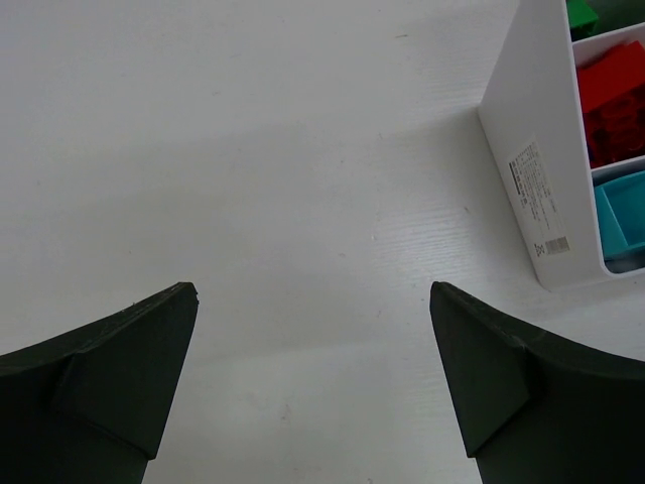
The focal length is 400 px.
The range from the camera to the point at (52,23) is 34.1 centimetres.
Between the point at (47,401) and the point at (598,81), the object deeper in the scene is the point at (598,81).
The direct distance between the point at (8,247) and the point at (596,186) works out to 38.2 centimetres.
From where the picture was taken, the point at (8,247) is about 29.3 centimetres away.
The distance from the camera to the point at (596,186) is 18.4 centimetres.
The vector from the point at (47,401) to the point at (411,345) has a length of 20.9 centimetres.
